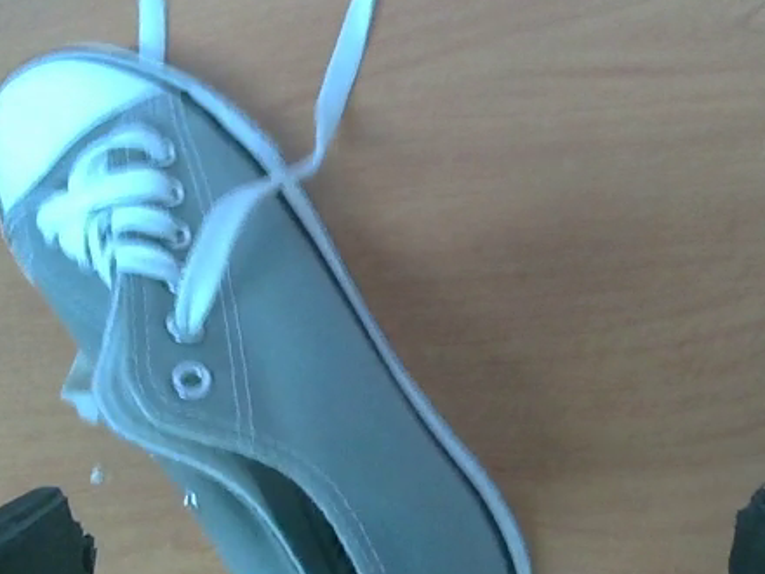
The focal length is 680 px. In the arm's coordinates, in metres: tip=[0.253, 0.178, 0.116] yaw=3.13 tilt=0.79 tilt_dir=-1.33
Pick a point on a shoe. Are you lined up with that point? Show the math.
Shoe: pixel (159, 218)
Where the gripper would land if lowered vertically: (491, 516)
Offset right in the image ≈ -0.087 m
Offset up in the image ≈ 0.079 m
Image right, in the arm's axes = (cos(yaw), sin(yaw)) = (cos(3.13), sin(3.13)) = (-1.000, 0.012)
Image up, in the arm's axes = (-sin(yaw), cos(yaw)) = (-0.012, -1.000)
Move = offset right · image right + offset up · image up = -0.087 · (-1.000, 0.012) + 0.079 · (-0.012, -1.000) = (0.086, -0.080) m
Target = tip + move = (0.253, 0.178) + (0.086, -0.080) = (0.339, 0.098) m
Distance to move = √(0.086² + (-0.080)²) = 0.117 m
Lined up (within 0.02 m)? 0.117 ≥ 0.02, so no
